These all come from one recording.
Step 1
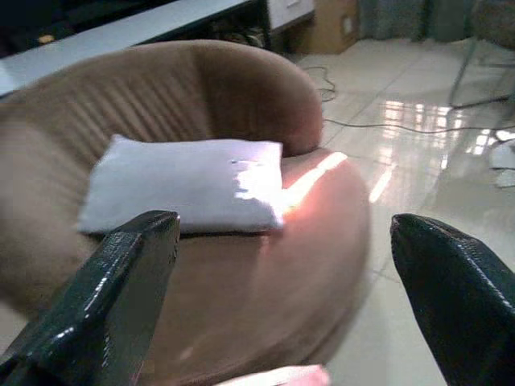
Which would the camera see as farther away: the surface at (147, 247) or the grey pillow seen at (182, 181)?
The grey pillow seen at (182, 181) lies farther out.
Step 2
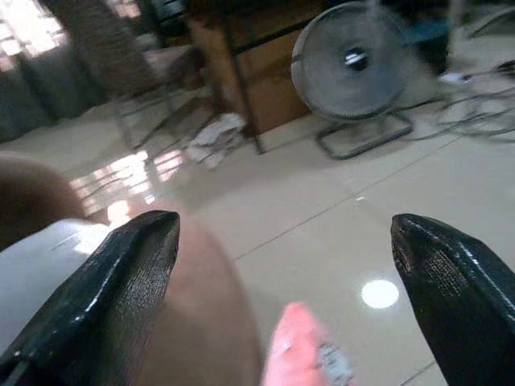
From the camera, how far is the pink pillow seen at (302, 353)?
The camera is 48 cm from the pink pillow seen at (302, 353).
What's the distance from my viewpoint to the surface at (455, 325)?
7 cm or so.
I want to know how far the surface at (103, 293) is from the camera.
6 cm from the camera.
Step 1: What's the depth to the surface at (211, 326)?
53 cm.
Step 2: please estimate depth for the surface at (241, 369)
It's 48 cm away.
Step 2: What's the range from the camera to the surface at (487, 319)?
Roughly 6 cm.
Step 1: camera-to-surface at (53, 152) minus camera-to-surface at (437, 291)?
It's 62 cm farther away.
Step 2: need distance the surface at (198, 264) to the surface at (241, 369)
About 20 cm.
